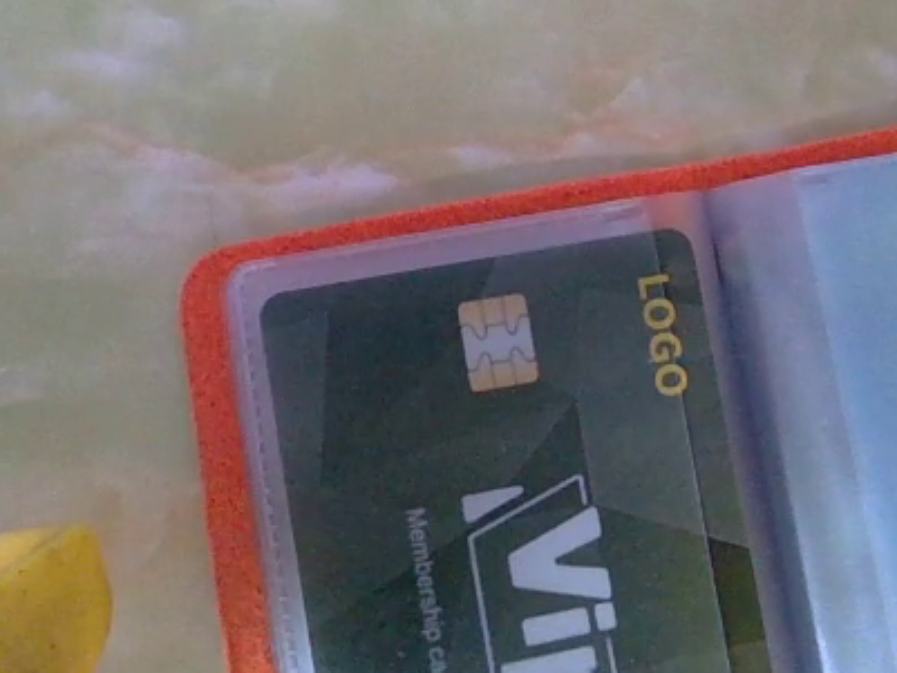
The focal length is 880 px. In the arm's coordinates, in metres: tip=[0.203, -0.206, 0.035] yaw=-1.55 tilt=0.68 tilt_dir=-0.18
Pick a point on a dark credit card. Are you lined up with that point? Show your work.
Dark credit card: pixel (526, 609)
Going straight down, the gripper lands at: (519, 499)
Error right in the picture ≈ 0.001 m
Error up in the picture ≈ -0.014 m
Picture right, in the arm's axes = (cos(yaw), sin(yaw)) = (cos(-1.55), sin(-1.55)) = (0.021, -1.000)
Picture up, in the arm's axes = (-sin(yaw), cos(yaw)) = (1.000, 0.021)
Move = error right × picture right + error up × picture up = 0.001 × (0.021, -1.000) + (-0.014) × (1.000, 0.021) = (-0.014, -0.001) m
New position = tip + move = (0.203, -0.206) + (-0.014, -0.001) = (0.189, -0.207) m
Length of the move = √((-0.014)² + (-0.001)²) = 0.014 m
Lined up (within 0.02 m)? 0.014 < 0.02, so yes
